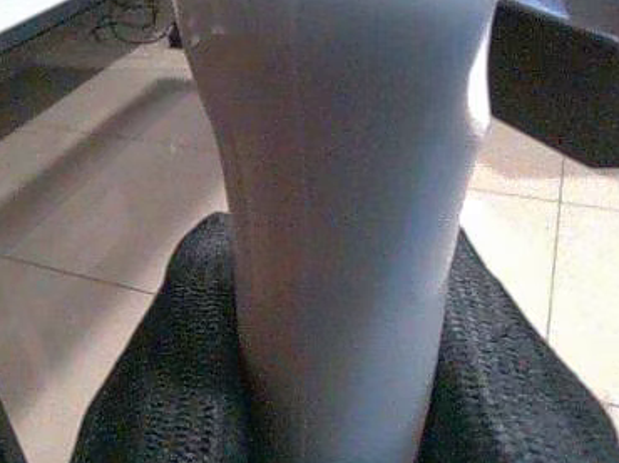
Question: what depth is the surface at 102,398 at
1) 41 millimetres 2) 65 millimetres
Answer: 2) 65 millimetres

Question: what depth is the surface at 447,420 at
1) 32 millimetres 2) 294 millimetres 3) 66 millimetres 4) 140 millimetres
Answer: 3) 66 millimetres

Question: what depth is the surface at 291,356 at
1) 43 millimetres 2) 62 millimetres
Answer: 2) 62 millimetres

Question: what depth is the surface at 158,311 at
1) 36 millimetres 2) 71 millimetres
Answer: 2) 71 millimetres

